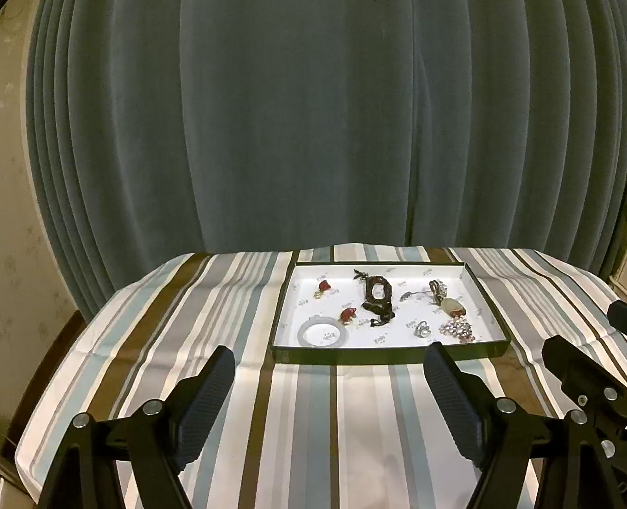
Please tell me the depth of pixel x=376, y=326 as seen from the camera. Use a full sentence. The range from the camera to pixel x=376, y=326 is 404 millimeters.
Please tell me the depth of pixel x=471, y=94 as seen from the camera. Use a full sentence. The range from the camera to pixel x=471, y=94 is 674 millimeters.
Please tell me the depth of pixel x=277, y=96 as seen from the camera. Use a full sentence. The range from the camera to pixel x=277, y=96 is 681 millimeters.
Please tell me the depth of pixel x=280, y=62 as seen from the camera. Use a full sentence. The range from the camera to pixel x=280, y=62 is 632 millimeters.
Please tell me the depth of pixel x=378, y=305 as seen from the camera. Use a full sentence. The range from the camera to pixel x=378, y=305 is 435 millimeters.
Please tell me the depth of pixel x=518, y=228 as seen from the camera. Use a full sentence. The range from the camera to pixel x=518, y=228 is 876 millimeters.
